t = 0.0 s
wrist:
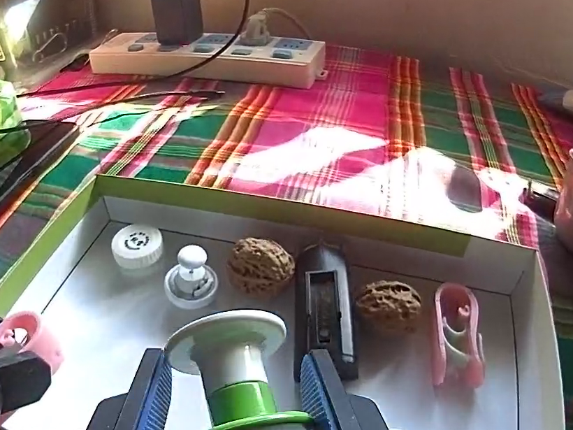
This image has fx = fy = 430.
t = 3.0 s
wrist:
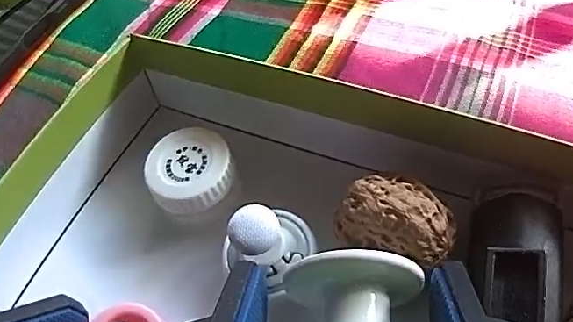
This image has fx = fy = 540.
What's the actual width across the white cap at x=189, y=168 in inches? Approximately 1.1 in
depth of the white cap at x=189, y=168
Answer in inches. Approximately 6.0 in
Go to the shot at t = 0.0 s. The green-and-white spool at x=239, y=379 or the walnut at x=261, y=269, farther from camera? The walnut
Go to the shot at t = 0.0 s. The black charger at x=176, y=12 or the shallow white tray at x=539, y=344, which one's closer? The shallow white tray
